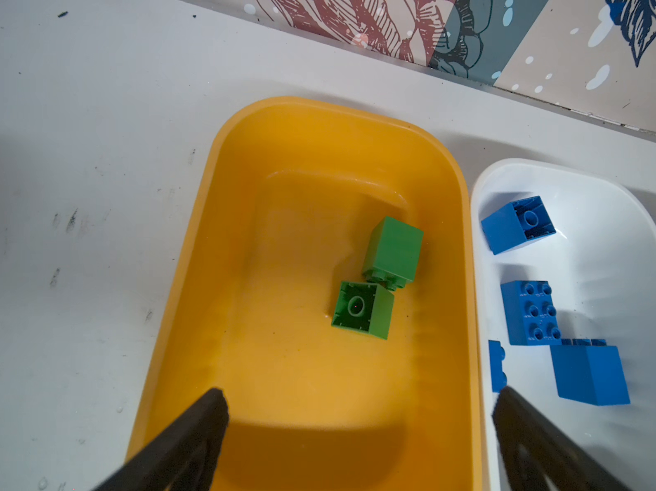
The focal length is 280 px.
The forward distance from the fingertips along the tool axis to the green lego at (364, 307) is nine centimetres.
